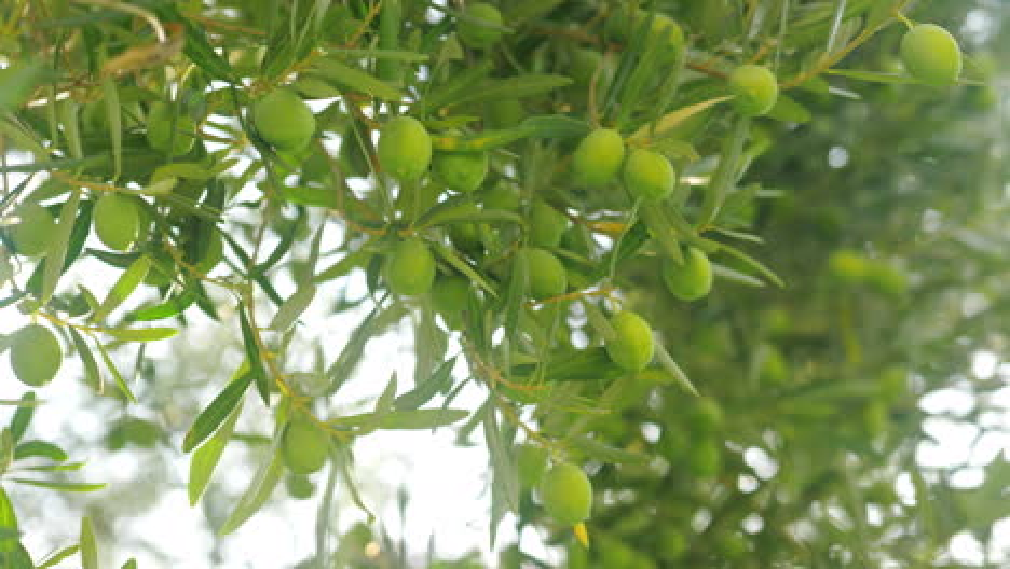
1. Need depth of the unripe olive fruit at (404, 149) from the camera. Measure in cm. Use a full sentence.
The estimated depth of the unripe olive fruit at (404, 149) from the camera is 48.6 cm.
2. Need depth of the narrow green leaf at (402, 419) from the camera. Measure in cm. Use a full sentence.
The estimated depth of the narrow green leaf at (402, 419) from the camera is 53.8 cm.
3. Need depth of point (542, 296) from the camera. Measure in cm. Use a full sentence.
The estimated depth of point (542, 296) from the camera is 52.9 cm.
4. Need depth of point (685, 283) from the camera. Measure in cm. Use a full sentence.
The estimated depth of point (685, 283) from the camera is 54.2 cm.
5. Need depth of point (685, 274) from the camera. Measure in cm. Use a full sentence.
The estimated depth of point (685, 274) from the camera is 54.1 cm.
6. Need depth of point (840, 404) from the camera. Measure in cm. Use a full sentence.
The estimated depth of point (840, 404) from the camera is 79.0 cm.
